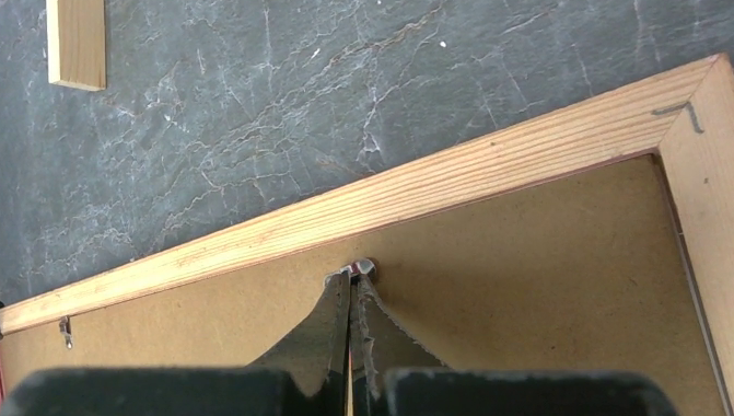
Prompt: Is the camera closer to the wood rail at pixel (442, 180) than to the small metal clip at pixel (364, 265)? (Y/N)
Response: Y

